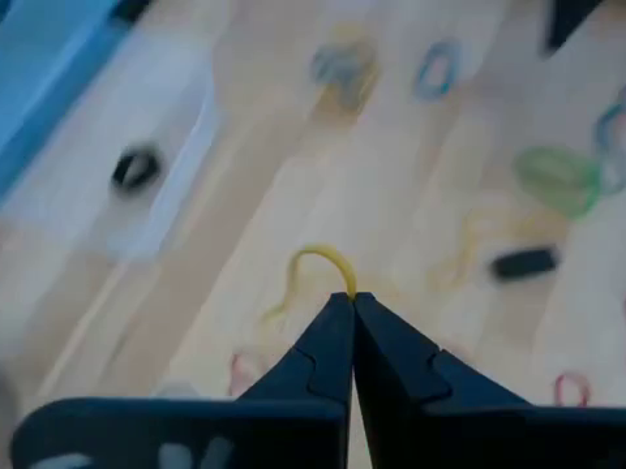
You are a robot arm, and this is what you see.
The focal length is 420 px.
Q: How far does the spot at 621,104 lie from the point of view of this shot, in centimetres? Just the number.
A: 45.6
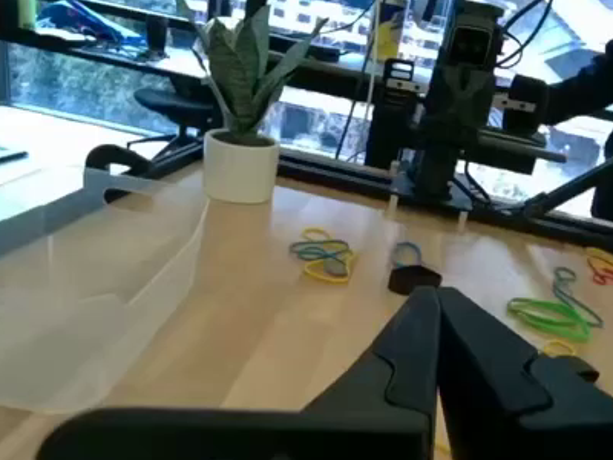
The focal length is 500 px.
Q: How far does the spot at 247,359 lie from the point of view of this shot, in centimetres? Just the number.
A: 37.0
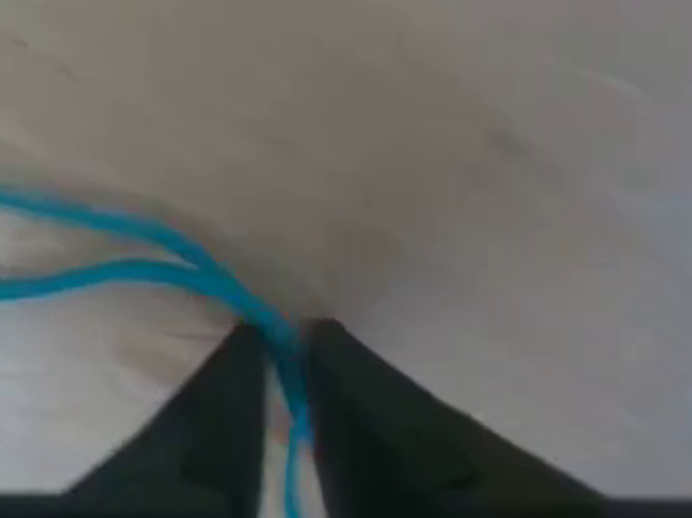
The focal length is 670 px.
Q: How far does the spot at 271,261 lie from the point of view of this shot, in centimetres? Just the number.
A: 9.7
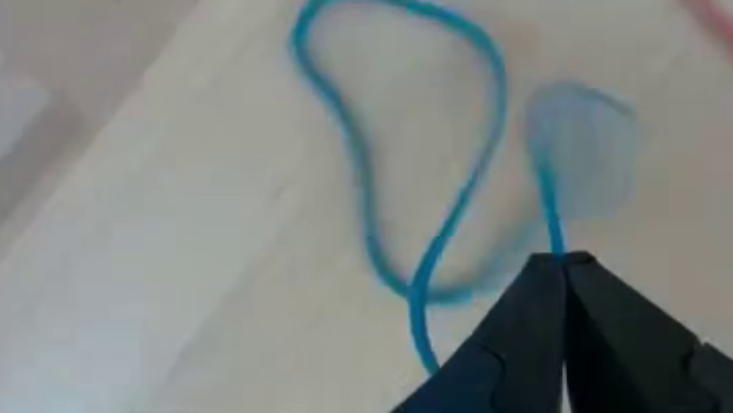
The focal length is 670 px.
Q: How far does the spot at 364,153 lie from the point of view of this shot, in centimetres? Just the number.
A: 14.6
